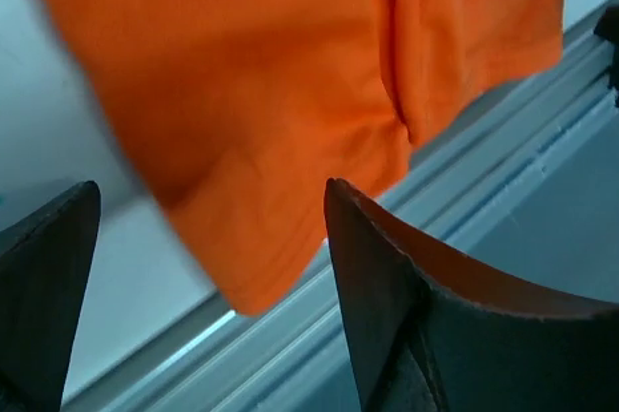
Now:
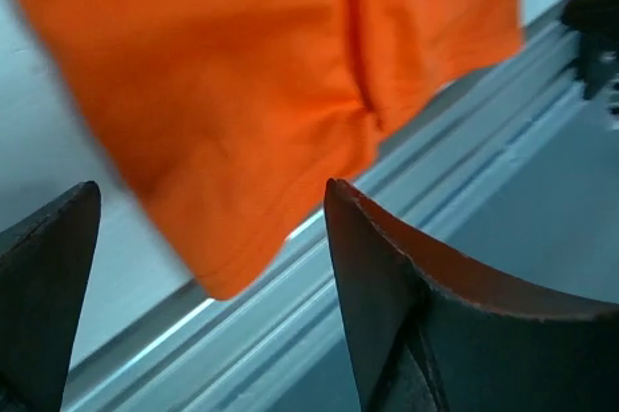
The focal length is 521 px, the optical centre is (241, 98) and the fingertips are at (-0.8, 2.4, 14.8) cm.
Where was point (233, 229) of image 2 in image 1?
[260, 242]
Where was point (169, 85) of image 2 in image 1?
[201, 98]
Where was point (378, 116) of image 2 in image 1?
[411, 128]
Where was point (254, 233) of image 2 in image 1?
[282, 246]
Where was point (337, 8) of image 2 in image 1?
[375, 18]
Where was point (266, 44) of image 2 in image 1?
[303, 55]
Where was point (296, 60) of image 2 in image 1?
[331, 71]
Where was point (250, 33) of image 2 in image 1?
[287, 45]
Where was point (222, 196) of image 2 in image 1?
[251, 208]
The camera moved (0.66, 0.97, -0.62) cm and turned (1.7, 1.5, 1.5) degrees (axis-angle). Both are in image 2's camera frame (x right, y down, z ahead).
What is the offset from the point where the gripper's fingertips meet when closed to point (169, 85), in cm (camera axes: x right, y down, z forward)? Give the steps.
Match in image 1: (201, 98)
Lens distortion: small
Without the rotation = (201, 98) rotated by (-1.7, -1.5, -1.5) degrees = (187, 115)
Parallax in y = 115 - 85 = 30 px
Pixels from centre = 115 - 98 = 17 px
Depth = (focal length · move down - pixels from centre · move ahead) / parallax = (521 · 0.97 - 17 · (-0.62)) / 30 = (505.37 - (-10.54)) / 30 = 515.91 / 30 = 17.2 cm
Right of the camera = (x - centre x) · depth / focal length = (169 - 241) · 17.2 / 521 = -2.4 cm
Down from the camera = (y - centre y) · depth / focal length = (85 - 98) · 17.2 / 521 = -0.4 cm
From the fingertips = (right, down, depth) - fingertips = (-2.4, -0.4, 17.2) - (-0.8, 2.4, 14.8) = (-1.6, -2.8, 2.4) cm
Between the fingers? no
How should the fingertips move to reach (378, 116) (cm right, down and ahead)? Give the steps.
Match in image 1: (411, 128)
Lens distortion: small
Without the rotation = (411, 128) rotated by (-1.7, -1.5, -1.5) degrees = (397, 139)
Parallax in y = 139 - 116 = 23 px
Pixels from centre = 139 - 98 = 41 px
Depth = (focal length · move down - pixels from centre · move ahead) / parallax = (521 · 0.97 - 41 · (-0.62)) / 23 = (505.37 - (-25.42)) / 23 = 530.79 / 23 = 23.1 cm
Right of the camera = (x - centre x) · depth / focal length = (378 - 241) · 23.1 / 521 = 6.1 cm
Down from the camera = (y - centre y) · depth / focal length = (116 - 98) · 23.1 / 521 = 0.8 cm
From the fingertips = (right, down, depth) - fingertips = (6.1, 0.8, 23.1) - (-0.8, 2.4, 14.8) = (6.9, -1.6, 8.3) cm
Between the fingers? no
